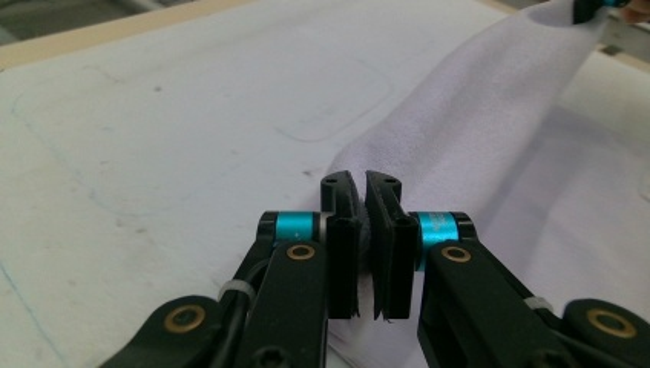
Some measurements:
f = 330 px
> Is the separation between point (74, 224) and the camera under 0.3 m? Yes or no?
yes
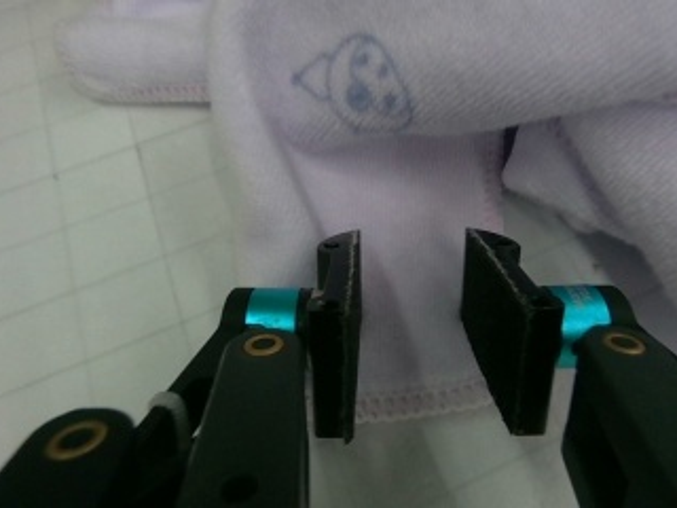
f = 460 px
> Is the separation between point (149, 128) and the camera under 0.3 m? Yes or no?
yes
